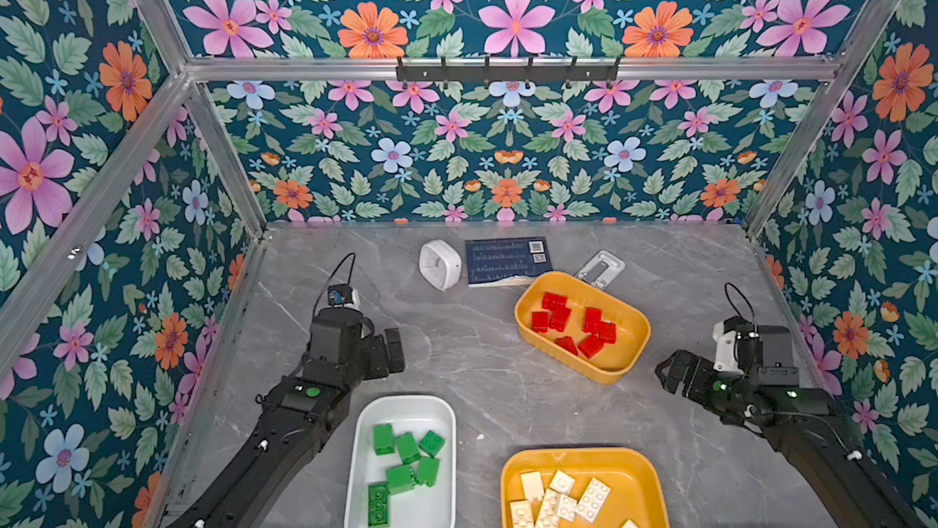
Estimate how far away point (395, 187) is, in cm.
118.1
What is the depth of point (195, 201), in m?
1.03
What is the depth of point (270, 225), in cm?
125.2
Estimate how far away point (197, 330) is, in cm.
103.0
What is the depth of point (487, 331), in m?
1.04
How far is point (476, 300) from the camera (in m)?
1.09
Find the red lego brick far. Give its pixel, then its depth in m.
(556, 305), 1.052 m
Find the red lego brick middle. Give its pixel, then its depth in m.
(592, 317), 1.035 m
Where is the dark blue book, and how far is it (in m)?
(489, 262), 1.139 m
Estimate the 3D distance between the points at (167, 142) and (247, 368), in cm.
43.5
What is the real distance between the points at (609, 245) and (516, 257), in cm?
22.4
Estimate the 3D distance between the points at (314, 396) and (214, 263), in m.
0.64
